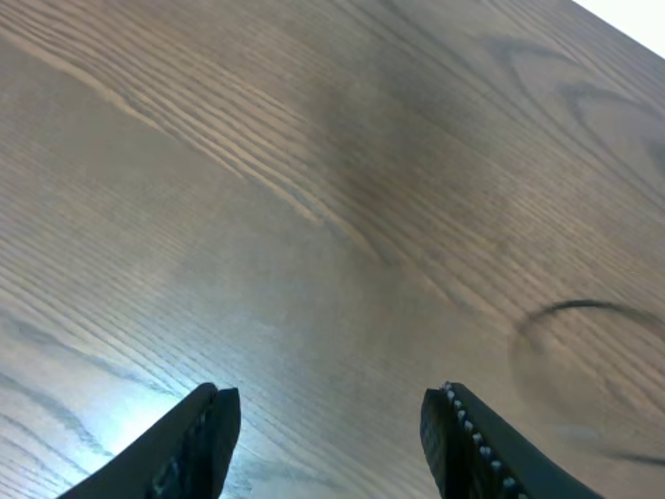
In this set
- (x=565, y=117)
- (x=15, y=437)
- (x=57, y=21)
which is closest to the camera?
(x=15, y=437)

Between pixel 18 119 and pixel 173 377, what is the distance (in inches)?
10.12

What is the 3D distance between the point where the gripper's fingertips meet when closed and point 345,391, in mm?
303

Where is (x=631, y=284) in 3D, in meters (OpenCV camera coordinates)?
(0.292, 0.035, 0.436)

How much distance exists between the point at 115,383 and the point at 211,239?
13.9 cm

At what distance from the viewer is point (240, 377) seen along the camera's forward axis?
375mm

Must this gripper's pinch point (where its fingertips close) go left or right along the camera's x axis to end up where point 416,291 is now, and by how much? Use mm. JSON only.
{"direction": "right", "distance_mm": 76}

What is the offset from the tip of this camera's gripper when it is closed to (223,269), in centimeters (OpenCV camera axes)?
(-9.2, -1.7, 29.1)

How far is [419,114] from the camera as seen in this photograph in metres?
0.43

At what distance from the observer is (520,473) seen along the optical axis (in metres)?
0.06

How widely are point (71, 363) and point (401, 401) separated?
27.4 centimetres

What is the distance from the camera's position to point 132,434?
358mm

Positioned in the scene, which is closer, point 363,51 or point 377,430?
point 377,430

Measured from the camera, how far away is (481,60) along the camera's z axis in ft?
1.48

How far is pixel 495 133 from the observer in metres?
0.44

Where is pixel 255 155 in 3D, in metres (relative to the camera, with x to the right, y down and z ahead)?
(-0.069, -0.084, 0.405)

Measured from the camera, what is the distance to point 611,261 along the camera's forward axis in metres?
0.44

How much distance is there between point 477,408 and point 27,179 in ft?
1.37

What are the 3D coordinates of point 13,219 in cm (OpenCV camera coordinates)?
(-26.4, -2.5, 37.0)

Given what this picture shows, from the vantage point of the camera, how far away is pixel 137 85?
1.314ft

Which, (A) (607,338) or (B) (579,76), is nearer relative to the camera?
(A) (607,338)

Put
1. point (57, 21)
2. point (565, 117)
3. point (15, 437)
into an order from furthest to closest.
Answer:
1. point (565, 117)
2. point (57, 21)
3. point (15, 437)

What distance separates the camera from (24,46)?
39.2 cm

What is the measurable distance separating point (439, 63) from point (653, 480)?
0.44 metres

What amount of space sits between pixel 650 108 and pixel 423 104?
250 mm

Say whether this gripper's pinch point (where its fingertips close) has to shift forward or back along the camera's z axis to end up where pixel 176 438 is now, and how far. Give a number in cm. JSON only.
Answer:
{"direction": "back", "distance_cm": 2.7}
